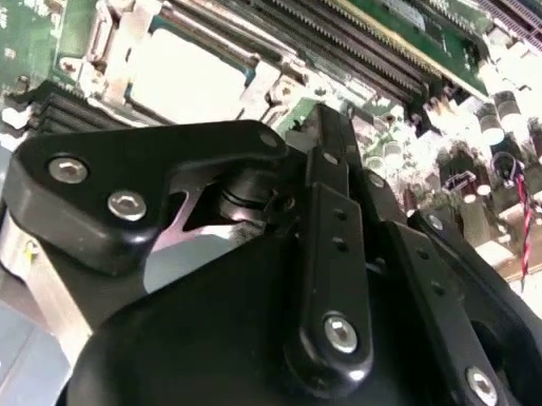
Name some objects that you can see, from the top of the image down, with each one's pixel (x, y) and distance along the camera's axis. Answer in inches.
- cylindrical capacitor: [510, 118], 6.2 in
- cylindrical capacitor: [491, 130], 6.4 in
- cylindrical capacitor: [393, 157], 7.2 in
- cylindrical capacitor: [374, 163], 7.8 in
- cylindrical capacitor: [482, 175], 7.3 in
- cylindrical capacitor: [468, 192], 7.4 in
- cylindrical capacitor: [409, 198], 8.1 in

